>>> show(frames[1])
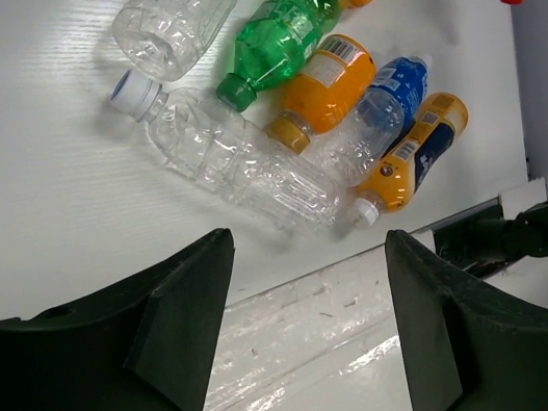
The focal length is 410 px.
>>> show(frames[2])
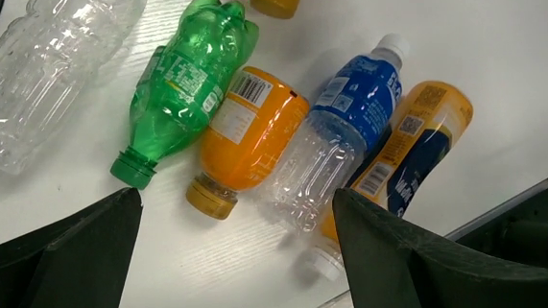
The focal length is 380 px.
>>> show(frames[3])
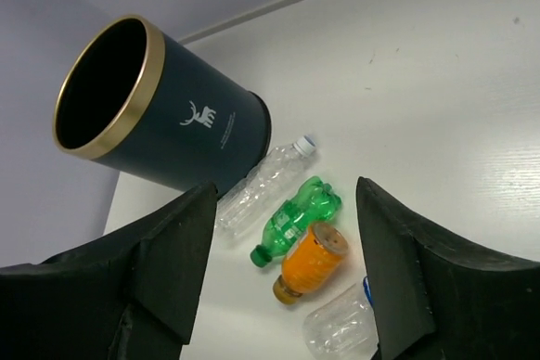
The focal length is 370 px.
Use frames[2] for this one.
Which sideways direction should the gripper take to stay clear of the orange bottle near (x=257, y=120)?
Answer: Left
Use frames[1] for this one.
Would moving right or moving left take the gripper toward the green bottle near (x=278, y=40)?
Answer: Left
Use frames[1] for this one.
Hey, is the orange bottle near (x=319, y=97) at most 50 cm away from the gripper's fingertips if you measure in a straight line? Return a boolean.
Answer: True
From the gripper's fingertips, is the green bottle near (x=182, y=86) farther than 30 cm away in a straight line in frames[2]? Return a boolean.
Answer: False
